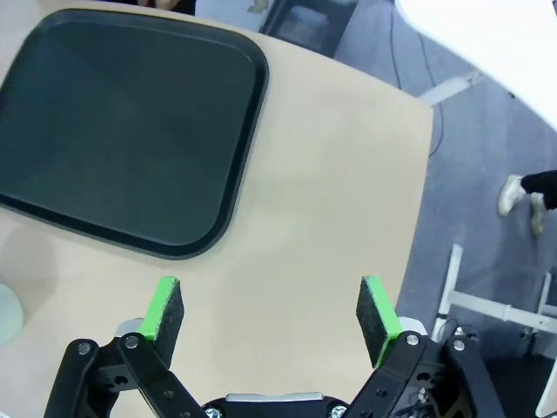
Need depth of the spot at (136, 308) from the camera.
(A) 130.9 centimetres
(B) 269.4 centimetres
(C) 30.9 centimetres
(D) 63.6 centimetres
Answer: (C) 30.9 centimetres
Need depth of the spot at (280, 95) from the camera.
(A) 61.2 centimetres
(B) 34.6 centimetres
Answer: (B) 34.6 centimetres
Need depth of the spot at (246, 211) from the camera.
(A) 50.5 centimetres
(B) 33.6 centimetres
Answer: (B) 33.6 centimetres
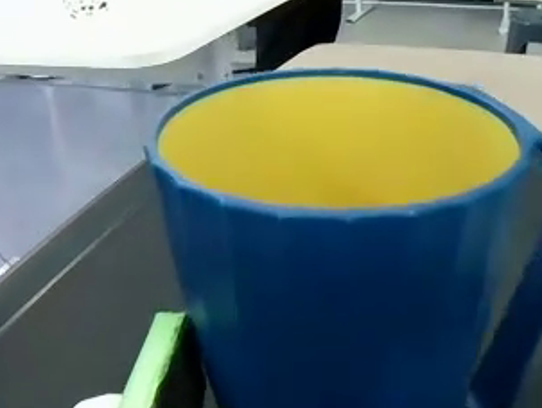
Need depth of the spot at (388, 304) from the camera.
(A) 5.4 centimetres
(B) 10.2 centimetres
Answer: (B) 10.2 centimetres
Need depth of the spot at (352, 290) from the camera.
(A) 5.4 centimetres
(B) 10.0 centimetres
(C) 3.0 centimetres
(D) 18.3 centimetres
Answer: (B) 10.0 centimetres
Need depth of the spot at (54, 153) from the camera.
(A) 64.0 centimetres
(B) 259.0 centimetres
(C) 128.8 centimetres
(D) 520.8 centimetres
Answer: (B) 259.0 centimetres
